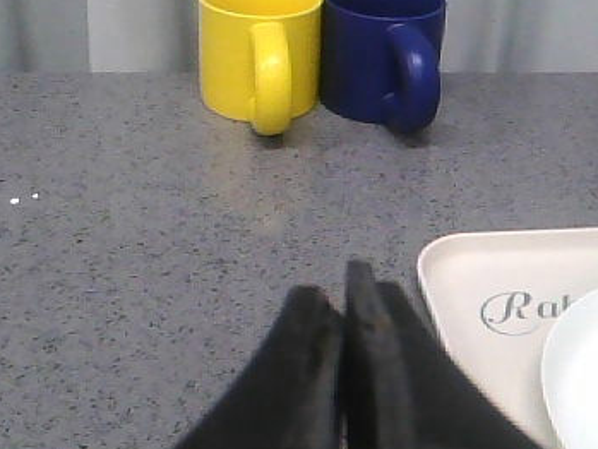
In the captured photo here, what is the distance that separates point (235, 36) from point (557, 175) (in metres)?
0.232

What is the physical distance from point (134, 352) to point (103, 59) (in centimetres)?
32.3

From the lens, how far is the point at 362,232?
48.2cm

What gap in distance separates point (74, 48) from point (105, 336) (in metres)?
0.336

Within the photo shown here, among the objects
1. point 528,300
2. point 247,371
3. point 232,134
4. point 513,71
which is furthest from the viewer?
point 513,71

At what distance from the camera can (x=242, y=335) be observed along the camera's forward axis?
41.0 centimetres

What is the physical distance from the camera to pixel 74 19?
2.149 ft

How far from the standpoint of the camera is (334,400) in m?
0.101

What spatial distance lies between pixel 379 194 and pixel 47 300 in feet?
0.665

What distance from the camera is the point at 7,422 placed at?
364mm

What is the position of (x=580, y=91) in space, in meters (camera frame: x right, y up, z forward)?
(0.223, 0.105, 0.651)

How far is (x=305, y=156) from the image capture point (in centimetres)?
55.3

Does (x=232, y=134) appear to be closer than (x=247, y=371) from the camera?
No

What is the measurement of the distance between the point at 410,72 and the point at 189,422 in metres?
0.277

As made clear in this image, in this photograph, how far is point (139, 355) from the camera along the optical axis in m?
0.397

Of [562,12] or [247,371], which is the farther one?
[562,12]

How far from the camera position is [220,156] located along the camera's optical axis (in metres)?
0.550

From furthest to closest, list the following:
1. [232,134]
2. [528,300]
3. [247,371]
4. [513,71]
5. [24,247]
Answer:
[513,71] > [232,134] > [24,247] > [528,300] > [247,371]

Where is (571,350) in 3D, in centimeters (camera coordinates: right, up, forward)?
(12.6, -5.8, 39.1)

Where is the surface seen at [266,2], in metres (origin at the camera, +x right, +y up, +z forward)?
(-0.024, 0.164, 0.611)

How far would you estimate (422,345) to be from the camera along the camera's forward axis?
0.322ft

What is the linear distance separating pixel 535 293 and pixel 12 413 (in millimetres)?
255

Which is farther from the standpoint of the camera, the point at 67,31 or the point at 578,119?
the point at 67,31
